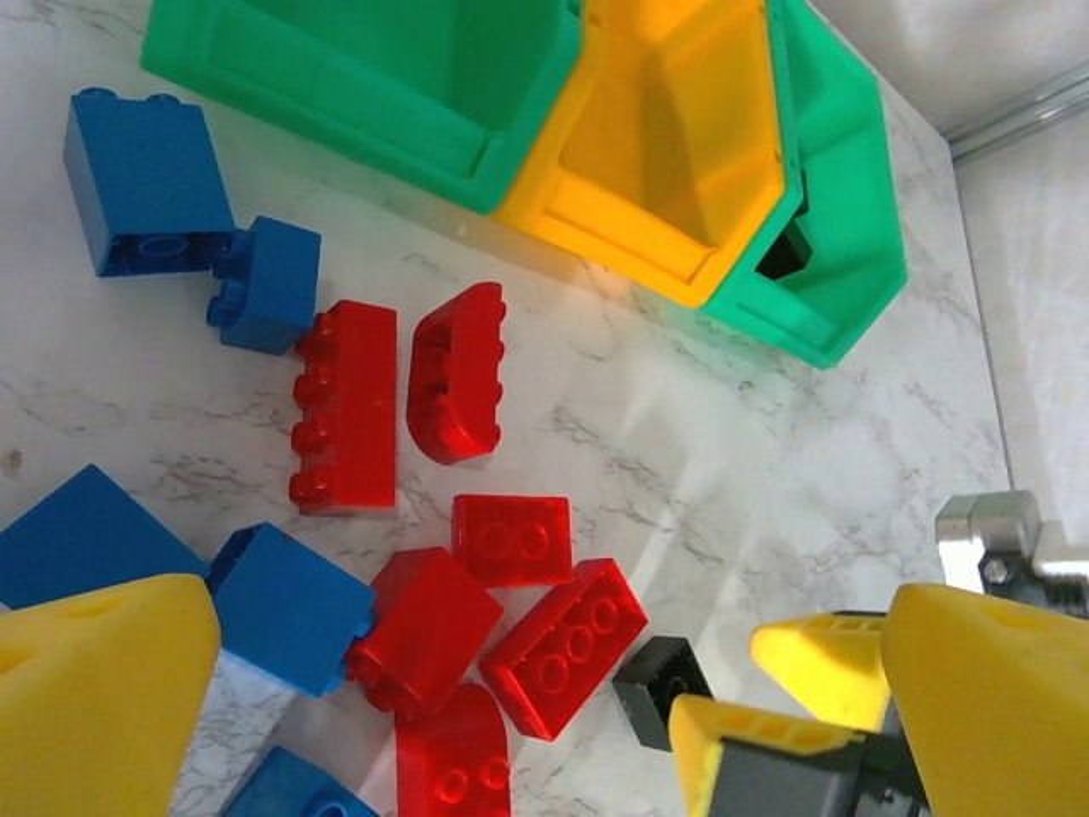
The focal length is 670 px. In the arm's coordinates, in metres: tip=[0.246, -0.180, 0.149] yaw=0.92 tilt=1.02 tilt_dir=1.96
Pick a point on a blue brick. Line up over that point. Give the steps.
Blue brick: pixel (145, 179)
Where the gripper would land: (286, 610)
Offset right in the picture ≈ -0.053 m
Offset up in the picture ≈ 0.109 m
Picture right, in the arm's axes = (cos(yaw), sin(yaw)) = (cos(0.92), sin(0.92)) = (0.606, 0.796)
Picture up, in the arm's axes = (-sin(yaw), cos(yaw)) = (-0.796, 0.606)
Move = offset right × picture right + offset up × picture up = -0.053 × (0.606, 0.796) + 0.109 × (-0.796, 0.606) = (-0.119, 0.024) m
New position = tip + move = (0.246, -0.180) + (-0.119, 0.024) = (0.127, -0.156) m
Length of the move = √((-0.119)² + 0.024²) = 0.121 m
Lined up to begin with (within 0.02 m)? 0.121 ≥ 0.02, so no
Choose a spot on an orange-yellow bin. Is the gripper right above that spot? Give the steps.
Orange-yellow bin: pixel (652, 177)
Where the gripper would land: (286, 610)
Offset right in the picture ≈ 0.171 m
Offset up in the picture ≈ 0.226 m
Picture right, in the arm's axes = (cos(yaw), sin(yaw)) = (cos(0.92), sin(0.92)) = (0.606, 0.796)
Picture up, in the arm's axes = (-sin(yaw), cos(yaw)) = (-0.796, 0.606)
Move = offset right × picture right + offset up × picture up = 0.171 × (0.606, 0.796) + 0.226 × (-0.796, 0.606) = (-0.076, 0.273) m
New position = tip + move = (0.246, -0.180) + (-0.076, 0.273) = (0.170, 0.093) m
Length of the move = √((-0.076)² + 0.273²) = 0.283 m
Lined up (within 0.02 m)? 0.283 ≥ 0.02, so no
